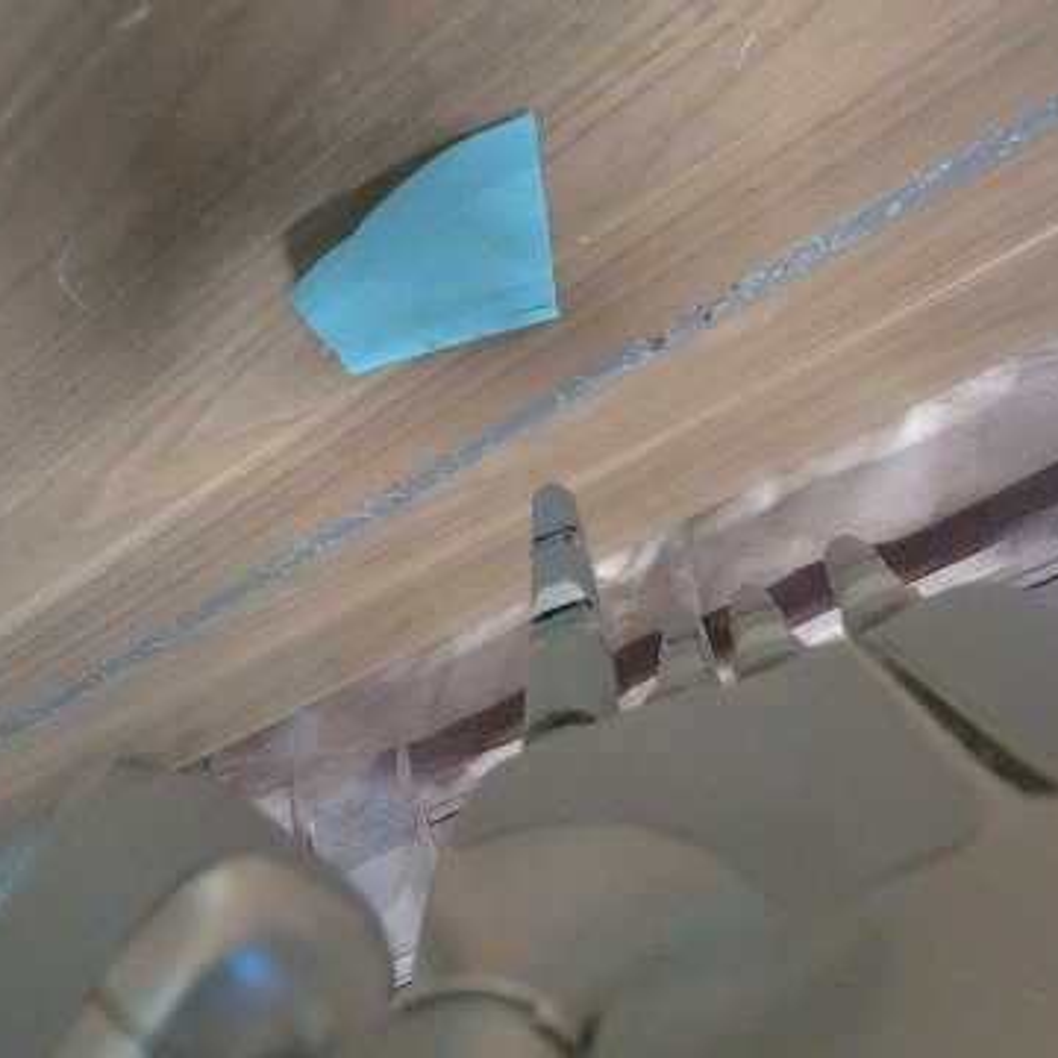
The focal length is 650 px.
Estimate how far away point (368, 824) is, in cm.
61.6
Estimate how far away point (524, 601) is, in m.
0.582
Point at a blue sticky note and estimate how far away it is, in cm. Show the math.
Location: (436, 280)
Edge pixels: (299, 283), (546, 215)
Apparent size = sqrt((546 - 299)^2 + (283 - 215)^2) = 256 px
Real size: about 7.3 cm
Depth = focal length * real size / apparent size = 650 * 7.3 / 256 = 18.5 cm
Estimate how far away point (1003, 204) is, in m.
0.288
